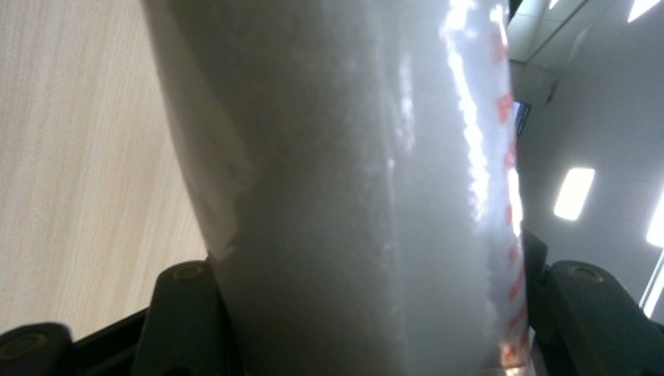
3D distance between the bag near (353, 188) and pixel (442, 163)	1.5 centimetres.
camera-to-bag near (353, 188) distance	5.4 centimetres.
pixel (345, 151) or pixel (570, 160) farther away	Pixel (570, 160).
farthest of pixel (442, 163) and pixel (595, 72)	Pixel (595, 72).
